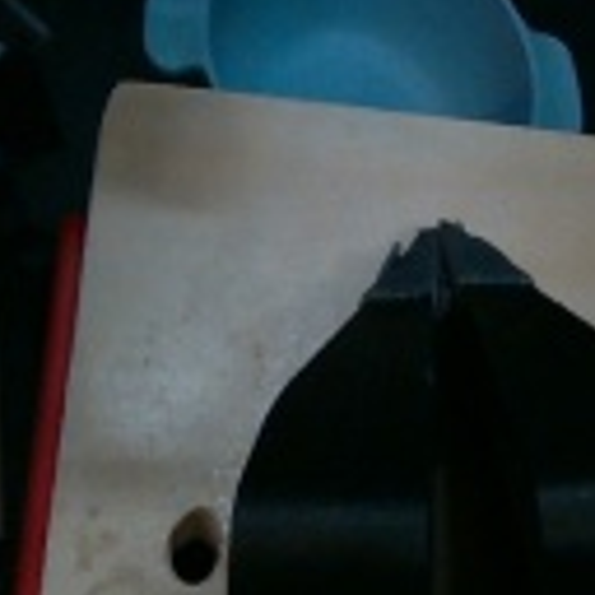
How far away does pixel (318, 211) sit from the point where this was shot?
around 15.1cm
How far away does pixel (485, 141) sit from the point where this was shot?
around 16.4cm
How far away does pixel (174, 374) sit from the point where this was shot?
around 13.4cm
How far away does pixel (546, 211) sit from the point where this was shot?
around 15.9cm
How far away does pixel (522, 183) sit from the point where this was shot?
around 16.1cm
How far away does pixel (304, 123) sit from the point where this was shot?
around 15.9cm
